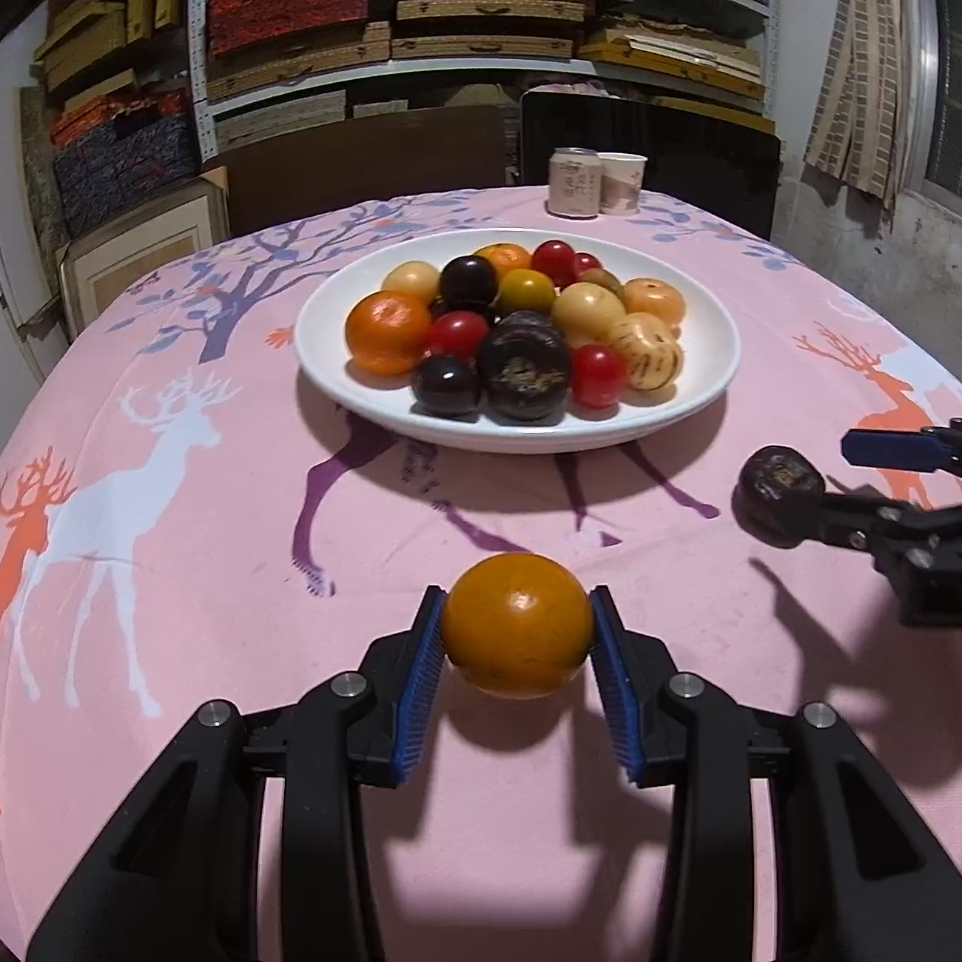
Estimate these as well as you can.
If a depth cutoff kept only the closer of the dark purple flattish fruit at 778,493 and the round orange fruit at 516,615, would the dark purple flattish fruit at 778,493 be cut out?
A: no
B: yes
B
After turning this image 90 degrees to the right, is the dark purple flattish fruit at 778,493 in the top or bottom half?
A: top
B: bottom
B
If the photo is flipped horizontally, on which side of the dark purple flattish fruit at 778,493 would the round orange fruit at 516,615 appear: left or right?
A: left
B: right
B
